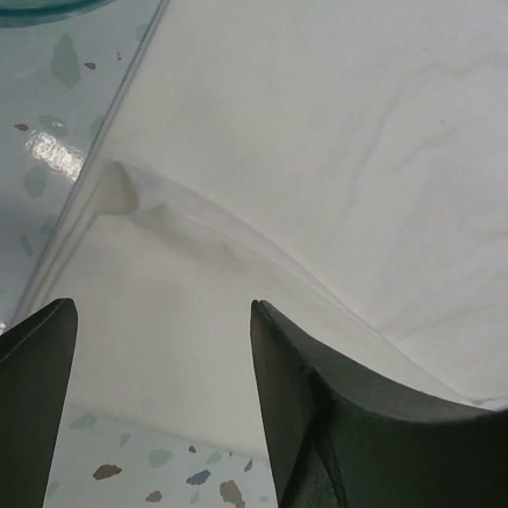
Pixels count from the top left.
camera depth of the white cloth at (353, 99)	27.8 cm
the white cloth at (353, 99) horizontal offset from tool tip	Right 11.3 cm
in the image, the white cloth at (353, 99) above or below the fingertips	Above
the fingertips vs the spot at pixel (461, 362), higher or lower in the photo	Higher
